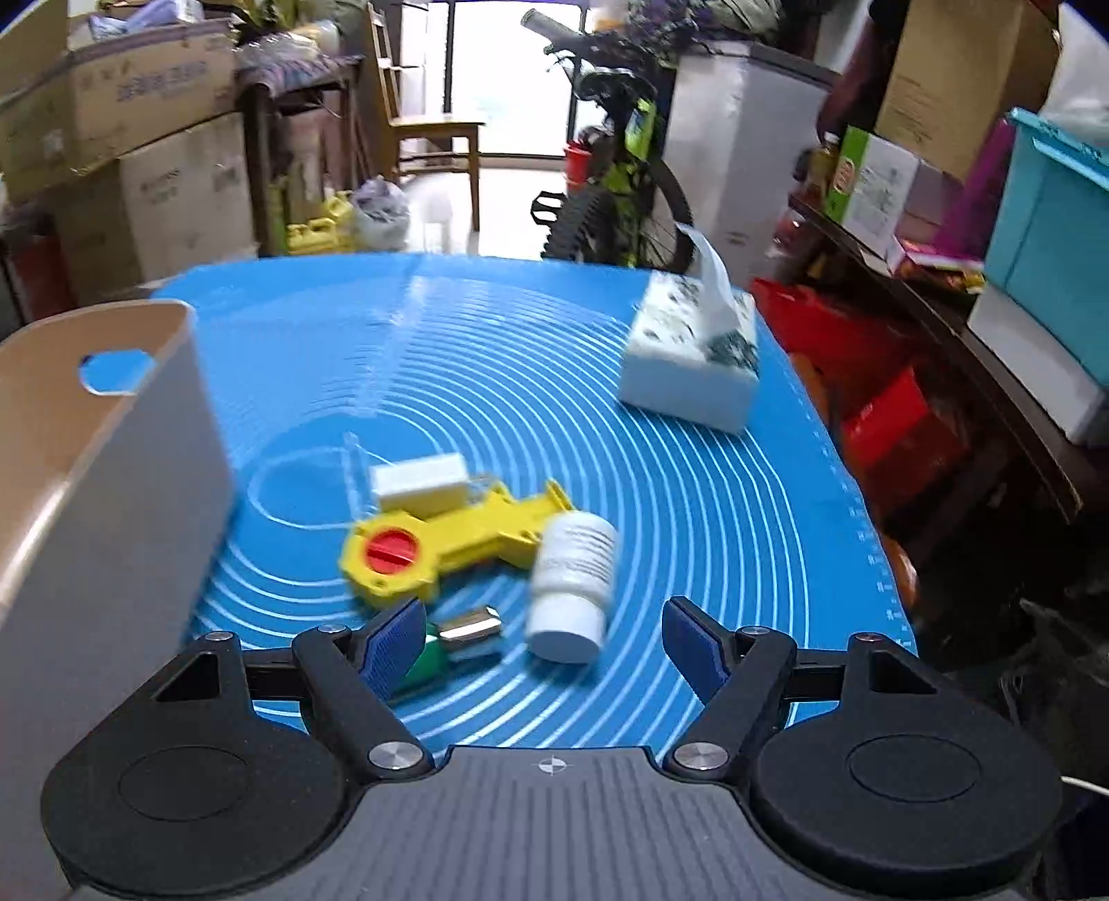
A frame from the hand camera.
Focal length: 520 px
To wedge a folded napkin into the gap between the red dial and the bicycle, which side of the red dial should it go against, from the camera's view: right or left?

right

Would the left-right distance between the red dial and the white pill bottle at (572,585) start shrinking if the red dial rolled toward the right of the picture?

yes

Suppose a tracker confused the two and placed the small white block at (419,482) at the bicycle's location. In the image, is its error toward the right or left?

right

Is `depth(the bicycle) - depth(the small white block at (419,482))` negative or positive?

positive

